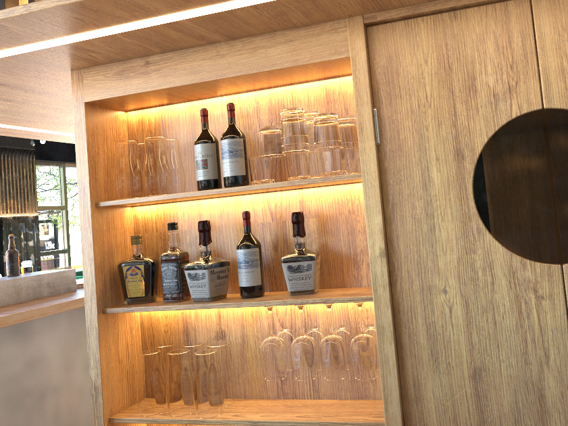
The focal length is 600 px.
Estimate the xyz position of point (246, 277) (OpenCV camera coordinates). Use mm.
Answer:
(-124, 218, 2087)

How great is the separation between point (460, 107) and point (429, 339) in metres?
0.69

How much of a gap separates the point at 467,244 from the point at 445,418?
514 mm

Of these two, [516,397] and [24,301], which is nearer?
[516,397]

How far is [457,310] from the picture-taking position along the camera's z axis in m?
1.75

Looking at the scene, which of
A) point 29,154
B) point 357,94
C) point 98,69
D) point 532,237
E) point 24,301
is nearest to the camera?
point 532,237

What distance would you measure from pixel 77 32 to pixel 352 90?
2.96ft

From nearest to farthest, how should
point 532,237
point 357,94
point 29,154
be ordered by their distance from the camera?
point 532,237
point 357,94
point 29,154

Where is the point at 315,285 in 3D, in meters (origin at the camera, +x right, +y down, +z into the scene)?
(0.11, 0.24, 2.03)

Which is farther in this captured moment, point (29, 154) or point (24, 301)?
point (29, 154)

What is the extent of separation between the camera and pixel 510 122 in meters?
1.69

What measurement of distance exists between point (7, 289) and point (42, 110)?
140cm

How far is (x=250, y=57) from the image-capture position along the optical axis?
1958 mm

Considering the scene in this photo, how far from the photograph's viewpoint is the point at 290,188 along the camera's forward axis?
7.05ft

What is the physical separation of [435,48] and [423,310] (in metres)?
0.79

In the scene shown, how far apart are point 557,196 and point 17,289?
10.9 ft

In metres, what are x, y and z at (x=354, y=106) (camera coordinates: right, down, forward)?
(0.25, -0.37, 2.07)

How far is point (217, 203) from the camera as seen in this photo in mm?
2287

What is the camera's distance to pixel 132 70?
6.99ft

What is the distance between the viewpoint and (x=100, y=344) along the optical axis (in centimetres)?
222

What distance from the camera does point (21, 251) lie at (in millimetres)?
8709

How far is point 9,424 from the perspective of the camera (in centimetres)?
377

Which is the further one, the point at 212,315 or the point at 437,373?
the point at 212,315
